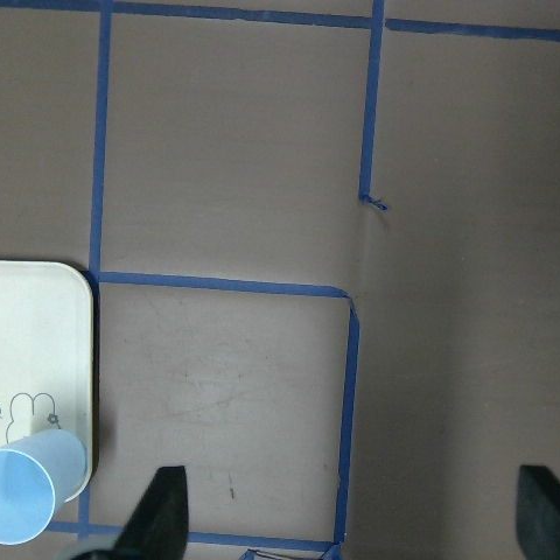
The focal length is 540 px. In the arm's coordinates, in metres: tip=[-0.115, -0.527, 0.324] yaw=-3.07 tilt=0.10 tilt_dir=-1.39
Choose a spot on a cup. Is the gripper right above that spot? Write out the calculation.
Cup: pixel (15, 484)
Going straight down, the gripper lands at: (336, 341)
Offset right in the image ≈ -0.286 m
Offset up in the image ≈ -0.120 m
Image right, in the arm's axes = (cos(yaw), sin(yaw)) = (cos(-3.07), sin(-3.07)) = (-0.997, -0.072)
Image up, in the arm's axes = (-sin(yaw), cos(yaw)) = (0.072, -0.997)
Move = offset right * image right + offset up * image up = -0.286 * (-0.997, -0.072) + (-0.120) * (0.072, -0.997) = (0.277, 0.140) m
Goal = tip + move = (-0.115, -0.527) + (0.277, 0.140) = (0.162, -0.387) m
Distance to move = sqrt(0.277^2 + 0.140^2) = 0.310 m
Lined up (within 0.02 m)? 0.310 >= 0.02, so no
